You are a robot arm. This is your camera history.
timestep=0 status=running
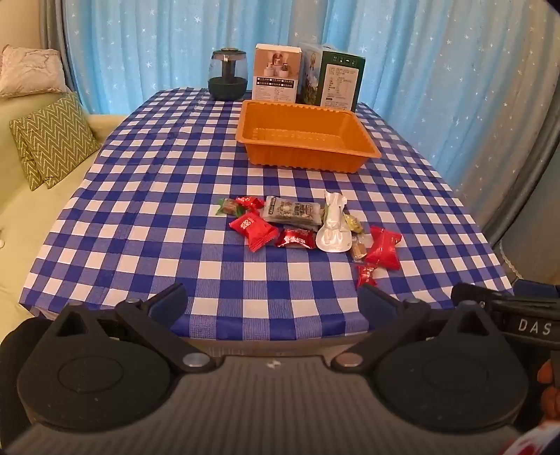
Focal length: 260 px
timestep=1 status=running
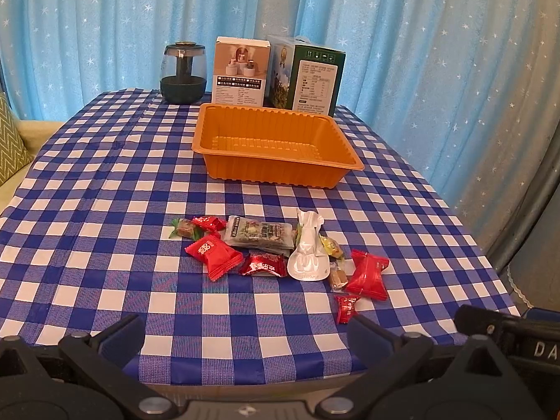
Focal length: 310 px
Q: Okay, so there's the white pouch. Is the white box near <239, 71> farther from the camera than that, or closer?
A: farther
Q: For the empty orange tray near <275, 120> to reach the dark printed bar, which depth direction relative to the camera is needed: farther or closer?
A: closer
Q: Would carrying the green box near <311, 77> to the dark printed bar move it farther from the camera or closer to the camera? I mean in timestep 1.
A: closer
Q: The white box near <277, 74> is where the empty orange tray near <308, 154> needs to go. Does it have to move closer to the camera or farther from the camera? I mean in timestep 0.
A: farther
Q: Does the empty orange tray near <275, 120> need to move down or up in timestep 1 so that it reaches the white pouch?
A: down
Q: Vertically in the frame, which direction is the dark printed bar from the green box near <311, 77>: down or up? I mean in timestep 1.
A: down
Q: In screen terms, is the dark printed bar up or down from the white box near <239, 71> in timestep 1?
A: down
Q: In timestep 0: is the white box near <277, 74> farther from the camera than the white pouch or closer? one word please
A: farther
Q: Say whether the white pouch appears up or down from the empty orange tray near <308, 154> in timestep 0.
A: down
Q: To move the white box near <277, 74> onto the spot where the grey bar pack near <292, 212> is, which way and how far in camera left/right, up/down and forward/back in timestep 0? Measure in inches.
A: right 0.7, down 16.4 and back 11.8
